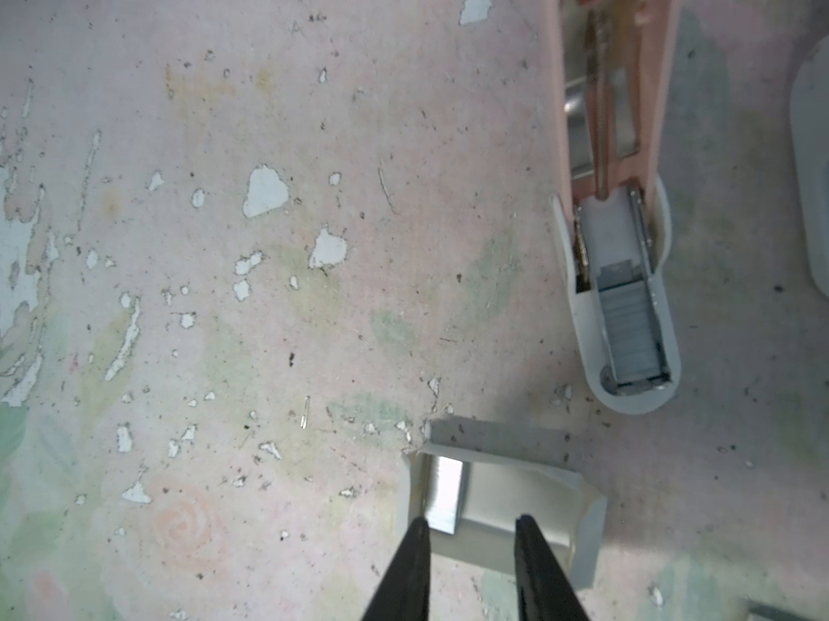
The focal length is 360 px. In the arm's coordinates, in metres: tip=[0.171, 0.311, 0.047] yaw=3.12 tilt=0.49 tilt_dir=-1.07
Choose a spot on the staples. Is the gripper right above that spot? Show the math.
Staples: at (445, 495)
Spot straight below the gripper: (488, 479)
Gap right in the image ≈ -0.015 m
Gap up in the image ≈ -0.005 m
Image right, in the arm's axes = (cos(yaw), sin(yaw)) = (cos(3.12), sin(3.12)) = (-1.000, 0.022)
Image up, in the arm's axes = (-sin(yaw), cos(yaw)) = (-0.022, -1.000)
Move = gap right * image right + gap up * image up = -0.015 * (-1.000, 0.022) + (-0.005) * (-0.022, -1.000) = (0.015, 0.005) m
Goal = tip + move = (0.171, 0.311) + (0.015, 0.005) = (0.186, 0.316) m
Length of the move = sqrt(0.015^2 + 0.005^2) = 0.016 m
Lined up (within 0.02 m)? 0.016 < 0.02, so yes
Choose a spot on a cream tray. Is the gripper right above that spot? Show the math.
Cream tray: at (519, 497)
Spot straight below the gripper: (488, 479)
Gap right in the image ≈ 0.011 m
Gap up in the image ≈ -0.005 m
Image right, in the arm's axes = (cos(yaw), sin(yaw)) = (cos(3.12), sin(3.12)) = (-1.000, 0.022)
Image up, in the arm's axes = (-sin(yaw), cos(yaw)) = (-0.022, -1.000)
Move = gap right * image right + gap up * image up = 0.011 * (-1.000, 0.022) + (-0.005) * (-0.022, -1.000) = (-0.011, 0.005) m
Goal = tip + move = (0.171, 0.311) + (-0.011, 0.005) = (0.160, 0.316) m
Length of the move = sqrt((-0.011)^2 + 0.005^2) = 0.012 m
Lined up (within 0.02 m)? 0.012 < 0.02, so yes
